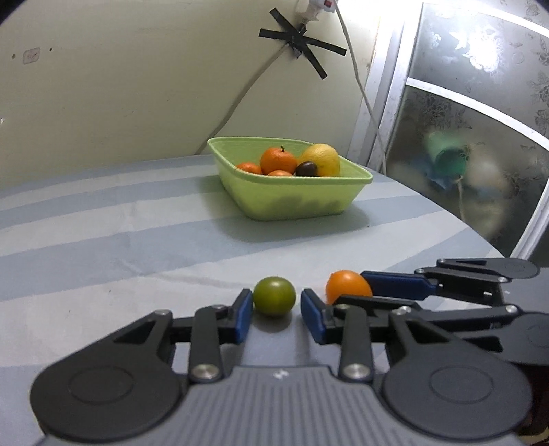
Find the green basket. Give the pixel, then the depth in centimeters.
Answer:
[291, 202], 24.7 centimeters

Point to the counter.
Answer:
(103, 220)

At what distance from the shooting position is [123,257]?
0.176 metres

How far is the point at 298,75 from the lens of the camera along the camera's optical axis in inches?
18.21

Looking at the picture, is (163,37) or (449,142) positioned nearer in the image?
(163,37)

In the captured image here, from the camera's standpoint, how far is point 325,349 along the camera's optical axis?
14.7 cm

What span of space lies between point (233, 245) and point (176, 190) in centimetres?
12.9

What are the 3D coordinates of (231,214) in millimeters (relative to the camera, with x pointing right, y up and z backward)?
(-51, 23, -258)

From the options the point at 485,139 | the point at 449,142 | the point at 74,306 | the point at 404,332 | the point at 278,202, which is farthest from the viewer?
the point at 449,142

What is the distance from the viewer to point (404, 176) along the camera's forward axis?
0.621 metres

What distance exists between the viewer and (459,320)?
90 millimetres

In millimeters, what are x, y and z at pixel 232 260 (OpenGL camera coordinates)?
(-38, -19, -200)

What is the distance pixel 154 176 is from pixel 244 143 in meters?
0.136

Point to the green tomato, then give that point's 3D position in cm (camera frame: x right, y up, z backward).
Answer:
(274, 300), at (-0.4, -3.8, -15.0)

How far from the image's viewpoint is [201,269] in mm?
184

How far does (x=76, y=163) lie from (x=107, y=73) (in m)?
0.157

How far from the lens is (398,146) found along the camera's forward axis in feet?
1.985

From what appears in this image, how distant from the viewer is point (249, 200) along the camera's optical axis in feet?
0.782

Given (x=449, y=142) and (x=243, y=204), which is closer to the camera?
(x=243, y=204)

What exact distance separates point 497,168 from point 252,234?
555mm
